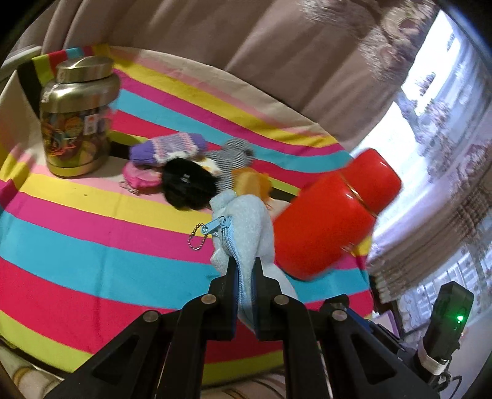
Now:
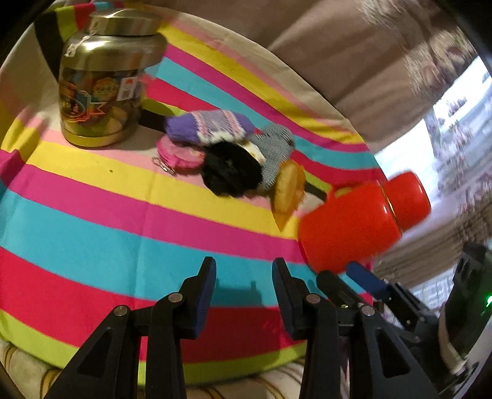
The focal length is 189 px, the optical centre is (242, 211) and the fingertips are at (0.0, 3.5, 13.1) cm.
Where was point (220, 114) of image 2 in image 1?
[176, 136]
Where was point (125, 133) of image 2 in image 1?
[97, 163]
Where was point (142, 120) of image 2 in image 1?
[112, 151]
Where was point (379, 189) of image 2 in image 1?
[339, 176]
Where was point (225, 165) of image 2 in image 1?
[180, 180]
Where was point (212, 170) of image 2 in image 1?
[168, 186]
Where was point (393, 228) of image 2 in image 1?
[362, 213]
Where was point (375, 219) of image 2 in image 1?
[342, 208]
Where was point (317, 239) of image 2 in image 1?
[289, 239]
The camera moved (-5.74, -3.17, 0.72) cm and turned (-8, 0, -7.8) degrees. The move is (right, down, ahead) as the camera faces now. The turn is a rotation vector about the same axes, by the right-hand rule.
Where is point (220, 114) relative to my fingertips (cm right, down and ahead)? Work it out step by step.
Match in image 1: (176, 136)
Lens distortion: too large to triangulate
Estimated depth ~ 26.4 cm
Right of the camera ~ -3.5 cm
Down from the camera ~ -15.0 cm
Offset = (right, down, depth) - fingertips = (-3.5, -15.0, 26.4) - (0.0, 3.5, 13.1) = (-3.5, -18.5, 13.3) cm
Between the fingers? no
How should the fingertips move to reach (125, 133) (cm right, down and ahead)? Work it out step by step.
Match in image 1: (97, 163)
Lens distortion: too large to triangulate
Estimated depth ~ 20.8 cm
Right of the camera ~ -16.1 cm
Down from the camera ~ -10.7 cm
Offset = (right, down, depth) - fingertips = (-16.1, -10.7, 20.8) - (0.0, 3.5, 13.1) = (-16.1, -14.2, 7.7) cm
Between the fingers? no
